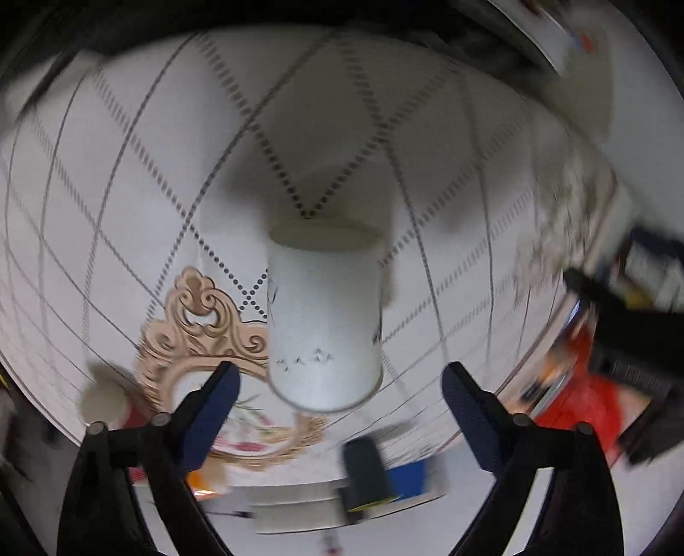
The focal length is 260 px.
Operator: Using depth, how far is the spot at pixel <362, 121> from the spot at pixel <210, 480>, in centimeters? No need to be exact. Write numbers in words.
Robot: Forty-four centimetres
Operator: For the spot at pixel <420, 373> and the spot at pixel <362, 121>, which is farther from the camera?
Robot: The spot at pixel <420, 373>
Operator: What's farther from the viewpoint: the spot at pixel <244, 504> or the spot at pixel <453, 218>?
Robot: The spot at pixel <244, 504>
